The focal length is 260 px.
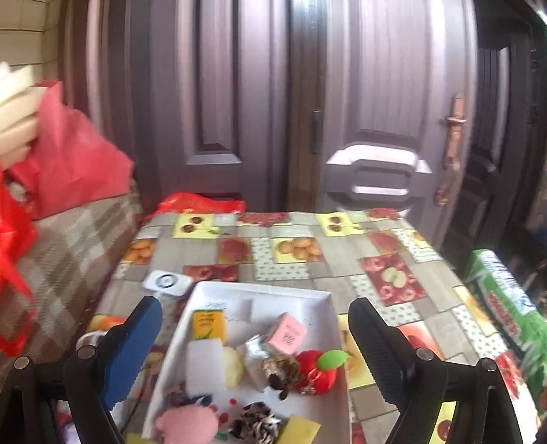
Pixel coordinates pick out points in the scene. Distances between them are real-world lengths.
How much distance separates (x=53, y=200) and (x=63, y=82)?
450 millimetres

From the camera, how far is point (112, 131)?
0.674m

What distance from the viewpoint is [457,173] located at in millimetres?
964

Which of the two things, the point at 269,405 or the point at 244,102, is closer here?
the point at 269,405

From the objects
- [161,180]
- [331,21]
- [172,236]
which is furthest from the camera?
[161,180]

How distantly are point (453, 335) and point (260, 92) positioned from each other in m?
0.897

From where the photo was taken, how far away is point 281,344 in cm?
34.5

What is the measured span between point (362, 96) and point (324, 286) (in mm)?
732

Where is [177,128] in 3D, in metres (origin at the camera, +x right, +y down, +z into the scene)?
(-0.351, -0.354, 0.865)

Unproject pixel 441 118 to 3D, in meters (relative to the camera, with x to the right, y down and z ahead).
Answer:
(0.742, -0.459, 0.883)

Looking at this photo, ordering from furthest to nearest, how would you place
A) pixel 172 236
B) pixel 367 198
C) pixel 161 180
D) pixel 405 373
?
pixel 367 198, pixel 161 180, pixel 172 236, pixel 405 373

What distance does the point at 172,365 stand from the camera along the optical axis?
1.022 feet

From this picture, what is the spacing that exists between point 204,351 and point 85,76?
0.837 m

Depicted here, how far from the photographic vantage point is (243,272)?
54.6 cm

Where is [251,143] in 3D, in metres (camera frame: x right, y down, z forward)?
(-0.077, -0.288, 0.909)

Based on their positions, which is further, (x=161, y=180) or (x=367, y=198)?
(x=367, y=198)

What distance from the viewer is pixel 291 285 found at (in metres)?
0.524

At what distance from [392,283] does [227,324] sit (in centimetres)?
37.2

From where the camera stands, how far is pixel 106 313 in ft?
1.285

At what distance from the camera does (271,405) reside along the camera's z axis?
0.951 ft

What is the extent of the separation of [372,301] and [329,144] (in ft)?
2.134

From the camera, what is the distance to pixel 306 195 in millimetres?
889
